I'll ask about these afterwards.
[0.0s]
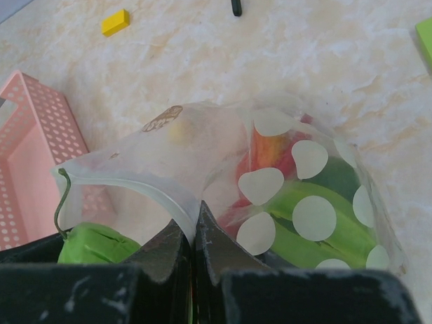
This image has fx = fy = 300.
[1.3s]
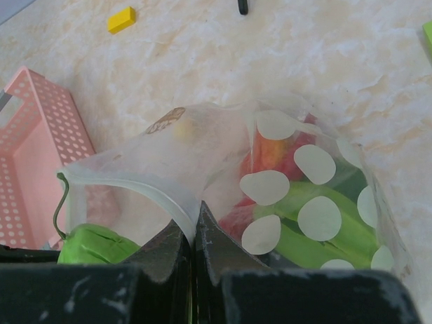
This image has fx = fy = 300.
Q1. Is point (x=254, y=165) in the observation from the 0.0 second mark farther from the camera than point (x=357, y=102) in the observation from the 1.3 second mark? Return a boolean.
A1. False

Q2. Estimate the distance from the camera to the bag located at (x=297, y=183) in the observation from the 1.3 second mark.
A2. Around 21.9 centimeters.

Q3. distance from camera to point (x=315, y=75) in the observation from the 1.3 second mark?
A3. Around 33.2 centimeters.

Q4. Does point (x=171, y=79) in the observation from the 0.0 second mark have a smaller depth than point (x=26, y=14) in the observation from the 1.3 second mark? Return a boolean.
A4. True

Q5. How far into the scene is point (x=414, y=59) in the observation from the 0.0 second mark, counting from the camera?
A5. Around 29.0 centimeters.

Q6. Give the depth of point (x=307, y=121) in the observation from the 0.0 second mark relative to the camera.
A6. Around 32.5 centimeters.

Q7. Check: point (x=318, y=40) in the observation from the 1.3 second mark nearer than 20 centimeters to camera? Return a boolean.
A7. False

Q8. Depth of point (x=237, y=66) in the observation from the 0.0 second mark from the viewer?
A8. Around 37.7 centimeters.

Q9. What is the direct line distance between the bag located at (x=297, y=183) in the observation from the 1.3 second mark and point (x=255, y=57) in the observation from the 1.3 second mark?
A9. Around 20.8 centimeters.

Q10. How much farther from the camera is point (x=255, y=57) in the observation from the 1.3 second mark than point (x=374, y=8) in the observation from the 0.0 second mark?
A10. 5.6 centimeters.

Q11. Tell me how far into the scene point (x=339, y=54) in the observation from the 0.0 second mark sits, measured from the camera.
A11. Around 32.2 centimeters.

